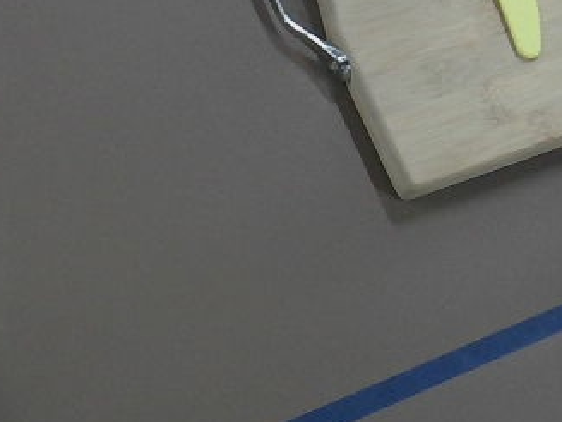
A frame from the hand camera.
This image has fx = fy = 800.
pixel (x=324, y=222) observed depth ... 33.5 cm
pixel (x=240, y=241) depth estimate ... 32.7 cm
pixel (x=343, y=6) z distance from camera ... 35.4 cm
pixel (x=494, y=31) camera depth ... 36.1 cm
pixel (x=263, y=249) depth estimate ... 32.8 cm
